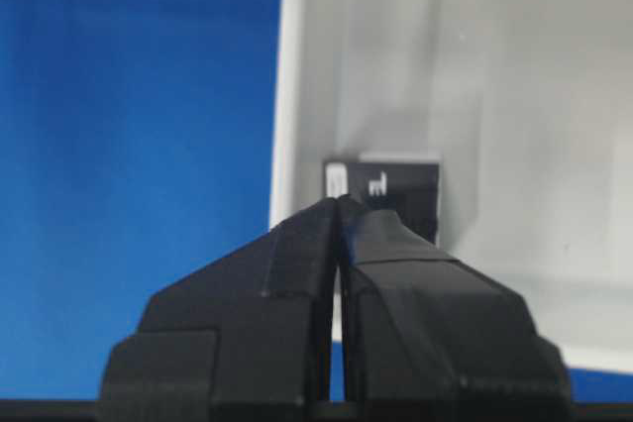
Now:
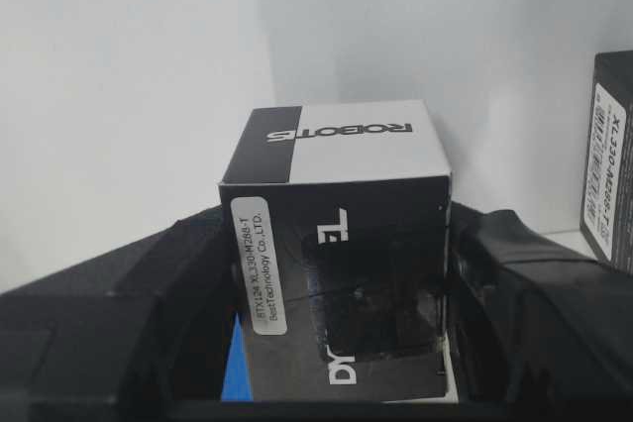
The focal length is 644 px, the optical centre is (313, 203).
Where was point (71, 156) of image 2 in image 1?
out of view
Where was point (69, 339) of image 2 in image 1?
on the gripper
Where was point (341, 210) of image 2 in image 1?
out of view
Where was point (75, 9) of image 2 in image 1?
out of view
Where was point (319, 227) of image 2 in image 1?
out of view
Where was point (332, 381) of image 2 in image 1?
out of view
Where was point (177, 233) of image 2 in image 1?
on the gripper
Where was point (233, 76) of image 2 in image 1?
out of view
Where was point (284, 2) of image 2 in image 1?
out of view
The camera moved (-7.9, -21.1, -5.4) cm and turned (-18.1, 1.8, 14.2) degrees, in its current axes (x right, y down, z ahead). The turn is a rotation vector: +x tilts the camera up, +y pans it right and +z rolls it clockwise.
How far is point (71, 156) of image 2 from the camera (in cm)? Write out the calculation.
Match in image 1: out of view, so can't triangulate
Estimated depth: about 20.8 cm
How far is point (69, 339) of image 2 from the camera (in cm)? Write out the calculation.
Match in image 1: it moves with the camera, so can't triangulate
Estimated depth: about 7.9 cm
